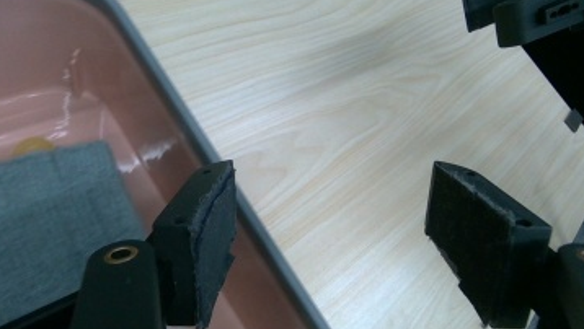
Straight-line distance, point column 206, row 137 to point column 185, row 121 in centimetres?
about 1.2 cm
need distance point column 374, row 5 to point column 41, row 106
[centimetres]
about 33.9 cm
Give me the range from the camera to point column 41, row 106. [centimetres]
about 21.8 cm
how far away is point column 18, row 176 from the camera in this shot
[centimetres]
about 16.0 cm
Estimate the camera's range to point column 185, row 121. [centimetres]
about 16.0 cm
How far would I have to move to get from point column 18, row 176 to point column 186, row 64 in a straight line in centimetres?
about 14.7 cm
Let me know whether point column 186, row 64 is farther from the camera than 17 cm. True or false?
true
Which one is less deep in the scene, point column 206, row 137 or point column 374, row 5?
point column 206, row 137
